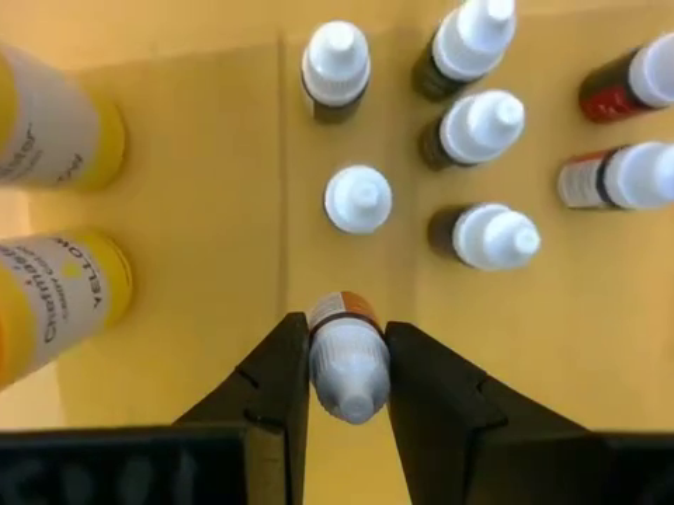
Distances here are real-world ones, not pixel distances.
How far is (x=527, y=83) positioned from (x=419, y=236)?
0.06 metres

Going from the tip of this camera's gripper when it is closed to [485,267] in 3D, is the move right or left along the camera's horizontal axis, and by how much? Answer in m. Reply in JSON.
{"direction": "right", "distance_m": 0.035}

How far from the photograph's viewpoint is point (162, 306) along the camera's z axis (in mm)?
151

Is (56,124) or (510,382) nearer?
(56,124)

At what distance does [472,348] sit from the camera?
0.16 metres

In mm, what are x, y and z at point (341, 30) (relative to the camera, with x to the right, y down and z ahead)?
(1, -50, 102)

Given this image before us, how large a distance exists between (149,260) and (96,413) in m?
0.06

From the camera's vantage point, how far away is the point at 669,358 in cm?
16.5

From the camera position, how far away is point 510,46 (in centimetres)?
15.1

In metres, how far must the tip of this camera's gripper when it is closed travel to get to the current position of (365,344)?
0.02

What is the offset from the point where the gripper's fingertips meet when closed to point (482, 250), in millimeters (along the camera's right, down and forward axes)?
(33, -21, 6)

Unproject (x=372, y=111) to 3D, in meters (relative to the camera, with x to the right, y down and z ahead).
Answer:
(0.011, -0.046, 0.150)

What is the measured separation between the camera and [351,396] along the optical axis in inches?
3.29

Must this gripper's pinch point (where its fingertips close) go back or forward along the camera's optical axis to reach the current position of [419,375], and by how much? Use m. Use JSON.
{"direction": "back", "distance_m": 0.028}

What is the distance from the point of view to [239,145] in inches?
5.83

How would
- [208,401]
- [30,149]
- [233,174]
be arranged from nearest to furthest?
[208,401] < [30,149] < [233,174]

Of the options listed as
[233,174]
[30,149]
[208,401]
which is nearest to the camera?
[208,401]

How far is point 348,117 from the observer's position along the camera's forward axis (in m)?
0.15

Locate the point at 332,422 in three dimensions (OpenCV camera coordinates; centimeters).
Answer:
(-0.2, 6.0, 15.9)

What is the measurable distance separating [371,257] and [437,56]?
64mm

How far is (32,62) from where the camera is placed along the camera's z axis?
0.334ft

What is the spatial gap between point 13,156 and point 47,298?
0.104 feet

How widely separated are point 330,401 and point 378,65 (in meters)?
0.11

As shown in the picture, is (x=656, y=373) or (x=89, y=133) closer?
(x=89, y=133)

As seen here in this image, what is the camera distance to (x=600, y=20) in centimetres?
15.2

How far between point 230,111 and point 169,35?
0.102 feet
